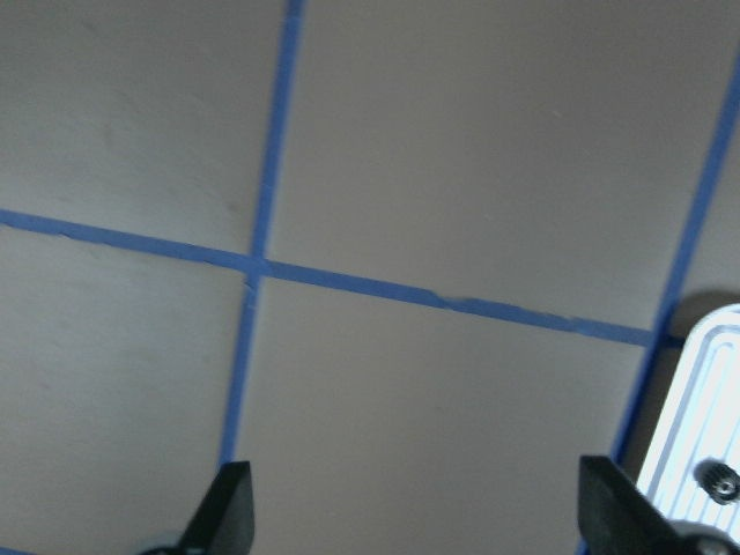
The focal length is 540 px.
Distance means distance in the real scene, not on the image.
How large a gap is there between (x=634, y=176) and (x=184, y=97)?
249 millimetres

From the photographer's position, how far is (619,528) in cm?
12.1

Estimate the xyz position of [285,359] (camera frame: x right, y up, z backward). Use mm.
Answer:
(-53, -50, -328)

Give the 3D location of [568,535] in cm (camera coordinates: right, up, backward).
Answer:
(12.7, -16.7, -34.7)

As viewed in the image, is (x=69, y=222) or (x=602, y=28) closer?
(x=602, y=28)

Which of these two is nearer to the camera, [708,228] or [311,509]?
[708,228]

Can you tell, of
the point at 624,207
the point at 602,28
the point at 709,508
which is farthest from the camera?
the point at 709,508

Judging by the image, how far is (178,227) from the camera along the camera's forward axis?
312mm

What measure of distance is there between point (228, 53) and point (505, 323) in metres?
0.21

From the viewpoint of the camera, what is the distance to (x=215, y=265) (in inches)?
12.44

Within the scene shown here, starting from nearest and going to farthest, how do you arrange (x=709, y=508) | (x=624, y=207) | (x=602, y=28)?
(x=602, y=28) < (x=624, y=207) < (x=709, y=508)

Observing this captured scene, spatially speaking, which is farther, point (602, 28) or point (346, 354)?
point (346, 354)

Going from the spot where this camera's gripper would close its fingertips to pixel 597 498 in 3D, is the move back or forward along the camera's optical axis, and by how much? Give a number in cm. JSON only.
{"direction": "back", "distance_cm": 2.7}

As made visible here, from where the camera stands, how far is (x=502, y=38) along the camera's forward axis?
0.28 m

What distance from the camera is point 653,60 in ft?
0.91

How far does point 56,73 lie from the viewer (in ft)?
0.97

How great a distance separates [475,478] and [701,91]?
25.6cm

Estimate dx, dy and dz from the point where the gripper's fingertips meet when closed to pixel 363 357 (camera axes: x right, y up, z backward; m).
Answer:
(-0.017, 0.009, -0.165)

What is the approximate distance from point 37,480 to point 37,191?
195 mm

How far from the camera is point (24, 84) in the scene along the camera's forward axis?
0.30 m

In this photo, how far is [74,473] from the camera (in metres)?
0.36

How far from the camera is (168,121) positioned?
0.977ft

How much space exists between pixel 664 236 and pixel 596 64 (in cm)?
10.1

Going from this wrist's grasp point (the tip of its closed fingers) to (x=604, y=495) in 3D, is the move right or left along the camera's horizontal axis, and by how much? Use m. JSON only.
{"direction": "right", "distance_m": 0.044}

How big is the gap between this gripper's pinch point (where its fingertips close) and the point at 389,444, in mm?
184

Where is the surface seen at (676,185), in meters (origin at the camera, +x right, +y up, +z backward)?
(0.165, 0.050, -0.291)

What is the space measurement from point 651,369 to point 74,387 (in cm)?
35.5
